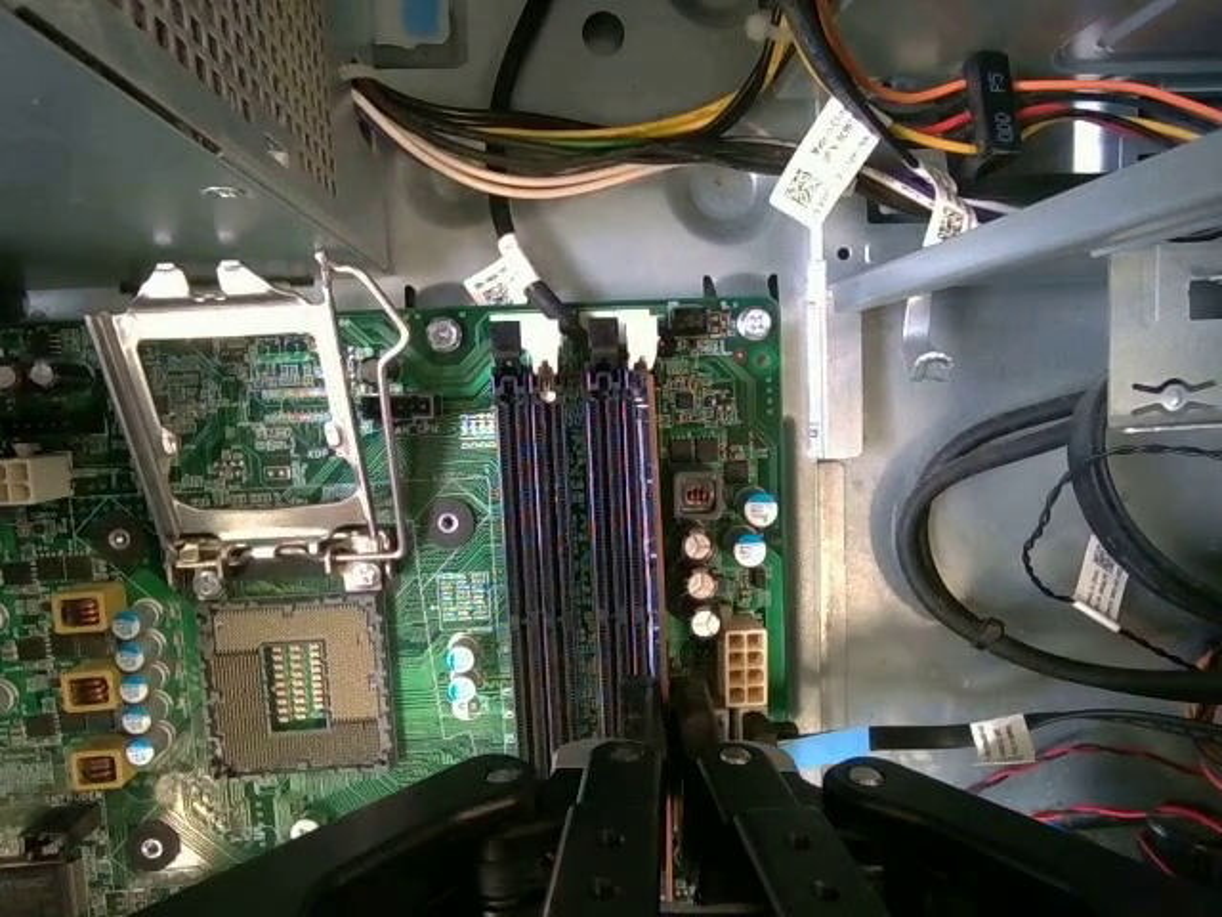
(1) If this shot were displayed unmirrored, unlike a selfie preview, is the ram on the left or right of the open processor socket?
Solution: Right.
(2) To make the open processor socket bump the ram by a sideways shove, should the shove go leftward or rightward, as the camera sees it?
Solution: Rightward.
